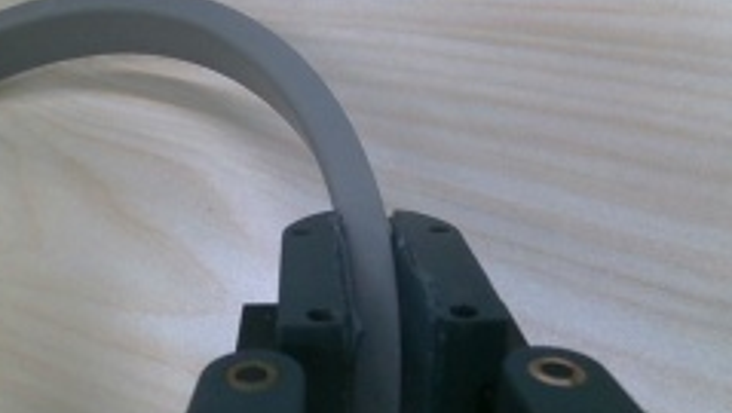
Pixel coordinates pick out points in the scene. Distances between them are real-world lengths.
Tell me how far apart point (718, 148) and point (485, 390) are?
89 millimetres

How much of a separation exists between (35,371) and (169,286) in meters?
0.036

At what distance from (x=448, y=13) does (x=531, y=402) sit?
0.410 feet

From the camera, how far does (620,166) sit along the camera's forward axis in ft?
0.464

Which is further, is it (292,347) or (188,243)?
(188,243)

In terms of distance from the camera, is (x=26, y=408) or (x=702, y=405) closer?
(x=702, y=405)

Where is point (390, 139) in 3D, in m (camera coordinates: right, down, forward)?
(0.005, -0.015, 0.156)

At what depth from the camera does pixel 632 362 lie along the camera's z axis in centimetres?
12.2

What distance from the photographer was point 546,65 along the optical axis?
0.516 ft

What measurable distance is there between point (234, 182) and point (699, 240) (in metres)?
0.099

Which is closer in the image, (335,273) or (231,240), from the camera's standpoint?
(335,273)

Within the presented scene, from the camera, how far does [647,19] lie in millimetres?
158

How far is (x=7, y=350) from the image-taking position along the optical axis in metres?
0.148

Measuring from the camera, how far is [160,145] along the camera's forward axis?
0.169 m

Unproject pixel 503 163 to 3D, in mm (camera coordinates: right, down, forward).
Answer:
(29, -9, 147)

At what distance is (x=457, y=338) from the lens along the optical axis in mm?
77

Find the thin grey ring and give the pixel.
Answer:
(124, 22)

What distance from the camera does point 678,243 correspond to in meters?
0.131
